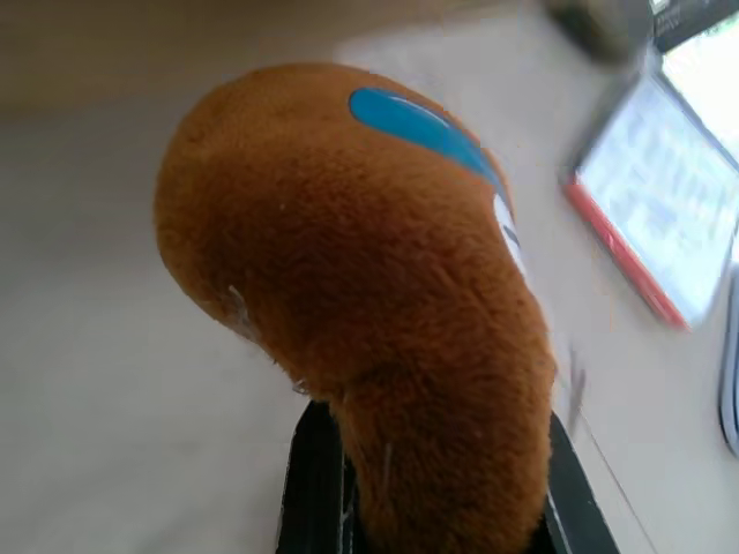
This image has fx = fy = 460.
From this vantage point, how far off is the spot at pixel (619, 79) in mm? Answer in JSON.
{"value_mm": 433}
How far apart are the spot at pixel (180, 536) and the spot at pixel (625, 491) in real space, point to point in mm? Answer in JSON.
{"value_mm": 279}
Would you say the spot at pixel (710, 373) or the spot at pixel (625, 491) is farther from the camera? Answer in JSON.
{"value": "spot at pixel (710, 373)"}
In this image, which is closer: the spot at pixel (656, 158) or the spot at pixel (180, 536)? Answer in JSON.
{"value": "spot at pixel (180, 536)"}
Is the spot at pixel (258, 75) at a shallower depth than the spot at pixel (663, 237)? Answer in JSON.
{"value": true}
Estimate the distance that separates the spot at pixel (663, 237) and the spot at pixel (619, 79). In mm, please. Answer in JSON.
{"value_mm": 175}
